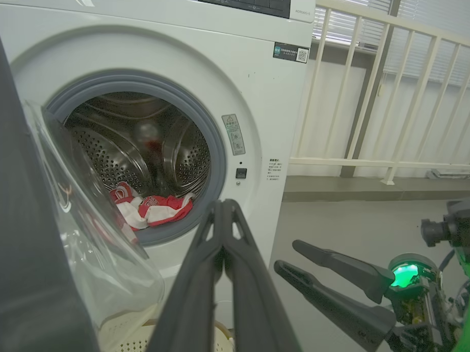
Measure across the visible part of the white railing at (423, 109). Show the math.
Actual span: about 84.6 cm
Edge pixels: (411, 168), (441, 29)
Span in pixels = sqrt((441 - 411)^2 + (168 - 29)^2) = 142 px
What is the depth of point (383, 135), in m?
1.600
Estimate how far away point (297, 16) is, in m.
0.393
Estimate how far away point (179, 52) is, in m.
0.381
